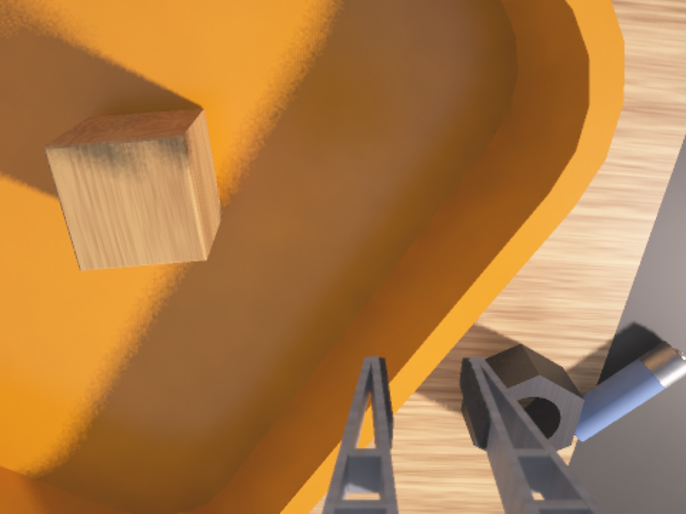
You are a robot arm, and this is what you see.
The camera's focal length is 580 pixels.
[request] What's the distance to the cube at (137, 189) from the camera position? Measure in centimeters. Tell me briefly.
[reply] 15.2cm, roughly.
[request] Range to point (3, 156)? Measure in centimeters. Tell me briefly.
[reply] Looks like 18.2cm.
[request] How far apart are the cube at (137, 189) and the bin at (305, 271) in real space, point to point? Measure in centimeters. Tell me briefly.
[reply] 7.1cm or so.
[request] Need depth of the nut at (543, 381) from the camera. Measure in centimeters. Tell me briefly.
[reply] Around 21.1cm.
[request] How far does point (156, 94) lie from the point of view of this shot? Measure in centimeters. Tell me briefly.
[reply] Around 17.6cm.
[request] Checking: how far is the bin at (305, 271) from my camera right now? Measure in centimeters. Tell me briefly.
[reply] Roughly 20.5cm.
